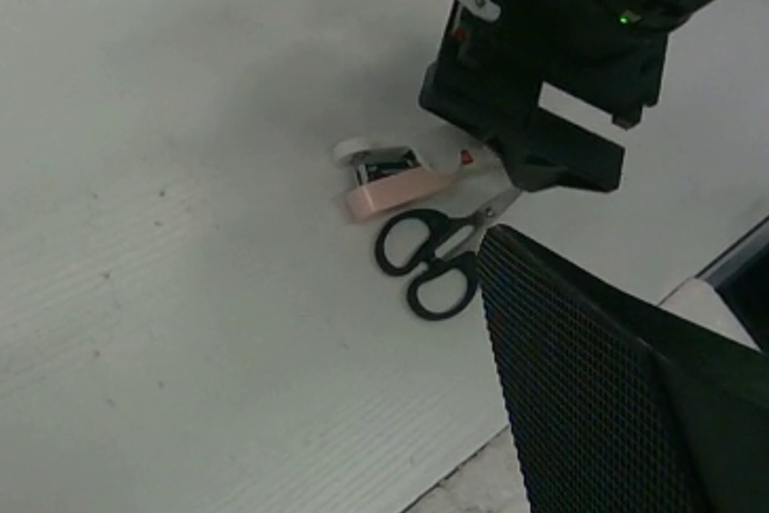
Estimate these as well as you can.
Input: Fingertips to the scissors at 425,256: how far?
A) 303 mm
B) 515 mm
C) 179 mm
D) 874 mm
Output: A
